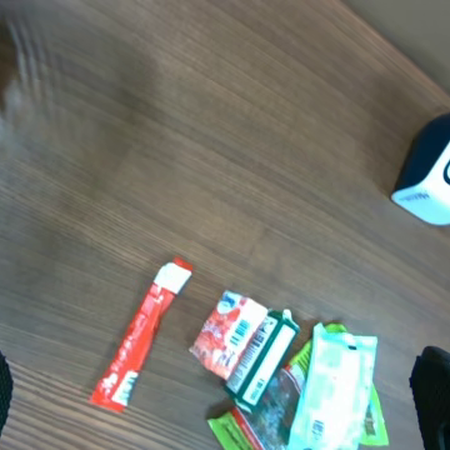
From the camera's view, does putting your hand on the right side of the snack packet seen at (239, 314) and pushing move the snack packet seen at (239, 314) toward the long red packet seen at (114, 388)?
A) no
B) yes
-> B)
Seen from the camera, does reaching the long red packet seen at (114, 388) from its right put the hand between the snack packet seen at (239, 314) and the long red packet seen at (114, 388)?
A) yes
B) no
-> A)
